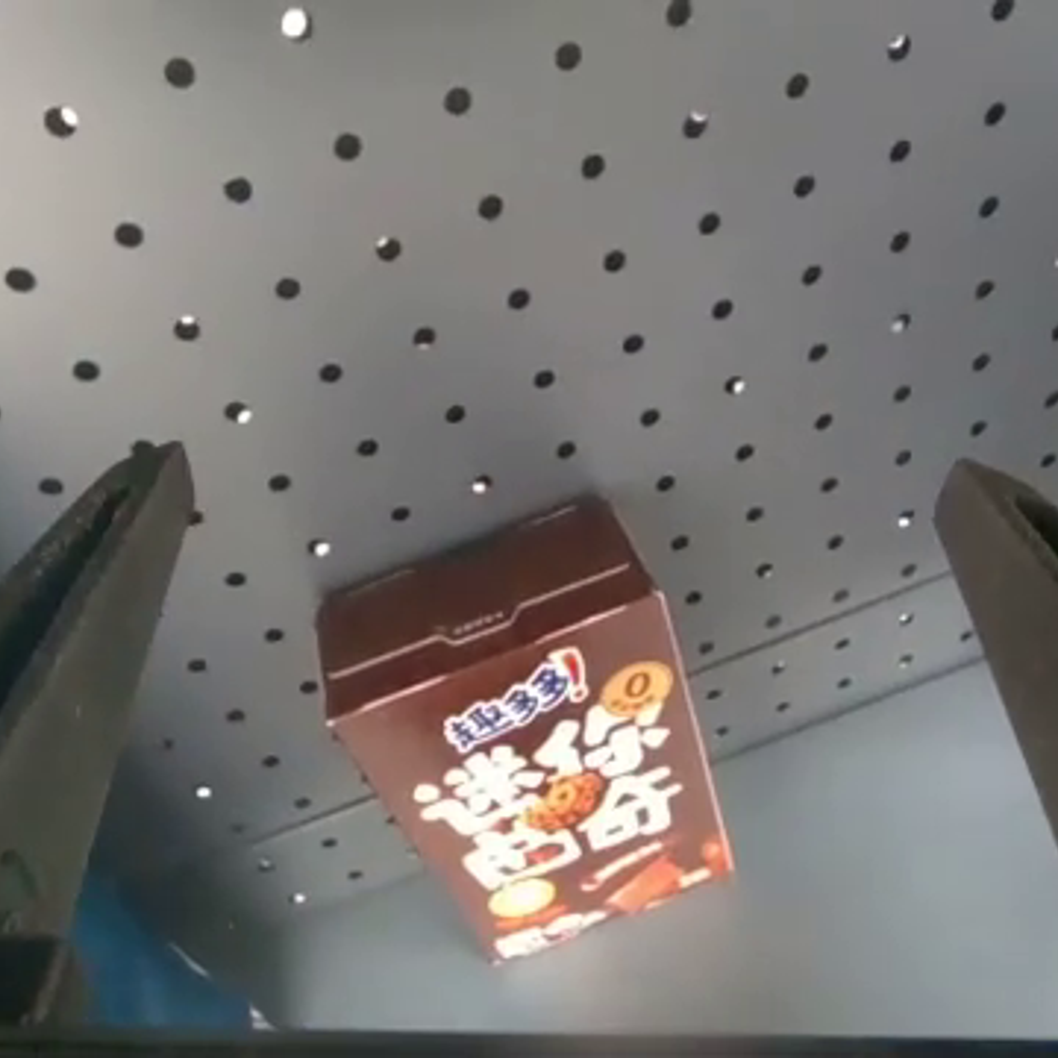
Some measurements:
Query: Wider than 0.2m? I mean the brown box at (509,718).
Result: no
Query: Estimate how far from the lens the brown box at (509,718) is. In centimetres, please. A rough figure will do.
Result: 25
